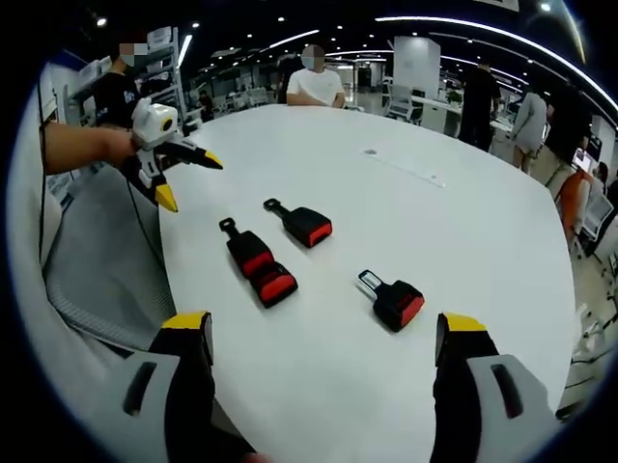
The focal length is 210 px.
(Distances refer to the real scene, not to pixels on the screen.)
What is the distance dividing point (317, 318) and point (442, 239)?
25.9 cm

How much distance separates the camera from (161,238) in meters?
0.343

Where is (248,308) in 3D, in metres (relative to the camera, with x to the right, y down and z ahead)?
(-0.084, 0.099, 0.238)

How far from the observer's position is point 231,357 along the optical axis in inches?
7.33

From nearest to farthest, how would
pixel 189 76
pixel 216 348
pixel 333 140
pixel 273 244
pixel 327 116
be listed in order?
1. pixel 216 348
2. pixel 273 244
3. pixel 333 140
4. pixel 327 116
5. pixel 189 76

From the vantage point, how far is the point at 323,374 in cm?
17.4

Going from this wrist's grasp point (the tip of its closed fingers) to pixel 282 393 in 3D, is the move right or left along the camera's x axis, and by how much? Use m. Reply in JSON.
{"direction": "left", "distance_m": 0.036}

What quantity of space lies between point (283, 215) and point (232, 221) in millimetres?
101

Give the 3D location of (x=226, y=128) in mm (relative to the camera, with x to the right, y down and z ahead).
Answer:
(-519, -602, 1024)

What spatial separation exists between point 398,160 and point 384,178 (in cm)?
15.8

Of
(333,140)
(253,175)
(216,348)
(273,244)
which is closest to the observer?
(216,348)

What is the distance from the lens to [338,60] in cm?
405.9

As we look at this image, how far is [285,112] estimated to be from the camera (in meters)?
1.171

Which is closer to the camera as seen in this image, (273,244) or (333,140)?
(273,244)

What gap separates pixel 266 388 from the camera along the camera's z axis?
0.529 feet

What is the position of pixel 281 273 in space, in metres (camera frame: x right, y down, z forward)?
(-0.040, 0.053, 0.246)

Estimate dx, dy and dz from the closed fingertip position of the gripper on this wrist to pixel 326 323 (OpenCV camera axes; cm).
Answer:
(1.1, 4.7, 9.6)

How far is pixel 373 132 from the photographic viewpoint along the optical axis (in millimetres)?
792

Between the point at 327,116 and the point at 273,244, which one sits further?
the point at 327,116

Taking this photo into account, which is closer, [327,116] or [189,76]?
[327,116]

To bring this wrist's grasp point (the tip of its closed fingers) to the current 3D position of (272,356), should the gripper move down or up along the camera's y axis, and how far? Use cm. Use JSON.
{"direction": "down", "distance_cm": 7.7}

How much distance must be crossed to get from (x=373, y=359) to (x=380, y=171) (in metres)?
0.469

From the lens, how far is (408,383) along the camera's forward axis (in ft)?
0.507

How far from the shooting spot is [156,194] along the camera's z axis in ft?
0.814

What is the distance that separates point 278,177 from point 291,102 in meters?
1.238

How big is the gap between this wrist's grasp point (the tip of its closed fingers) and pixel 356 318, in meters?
0.117

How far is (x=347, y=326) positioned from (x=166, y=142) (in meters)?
0.409
